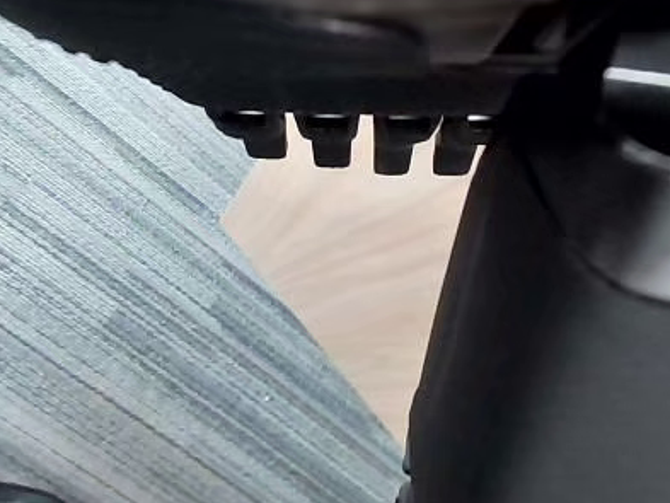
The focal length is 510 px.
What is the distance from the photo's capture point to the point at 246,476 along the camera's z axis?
587 millimetres

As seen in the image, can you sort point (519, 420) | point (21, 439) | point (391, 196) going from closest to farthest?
1. point (519, 420)
2. point (391, 196)
3. point (21, 439)

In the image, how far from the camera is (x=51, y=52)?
61.1 centimetres

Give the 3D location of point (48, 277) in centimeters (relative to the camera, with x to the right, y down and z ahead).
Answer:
(-29.9, 2.6, 55.6)

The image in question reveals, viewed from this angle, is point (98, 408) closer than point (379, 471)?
Yes

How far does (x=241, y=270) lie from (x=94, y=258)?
16.0 centimetres

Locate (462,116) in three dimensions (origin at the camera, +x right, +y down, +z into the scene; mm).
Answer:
(19, -20, 75)

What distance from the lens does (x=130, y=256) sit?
59.2 centimetres

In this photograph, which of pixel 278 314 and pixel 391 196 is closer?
pixel 391 196

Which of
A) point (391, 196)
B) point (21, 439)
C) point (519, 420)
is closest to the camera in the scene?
point (519, 420)

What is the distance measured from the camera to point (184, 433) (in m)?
0.572

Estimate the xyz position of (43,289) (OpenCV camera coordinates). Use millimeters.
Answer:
(-302, 38, 551)

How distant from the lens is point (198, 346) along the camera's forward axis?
0.597 m

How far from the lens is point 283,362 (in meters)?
0.632

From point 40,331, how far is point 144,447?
159mm

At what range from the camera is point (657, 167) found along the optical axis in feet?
0.132

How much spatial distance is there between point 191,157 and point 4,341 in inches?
11.03

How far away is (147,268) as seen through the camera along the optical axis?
23.49 inches

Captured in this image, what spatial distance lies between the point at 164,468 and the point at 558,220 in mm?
596

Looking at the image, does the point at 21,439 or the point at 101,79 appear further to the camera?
the point at 101,79

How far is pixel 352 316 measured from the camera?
1.613 ft

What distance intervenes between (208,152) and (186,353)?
0.252 metres

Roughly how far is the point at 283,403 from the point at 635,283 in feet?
2.014
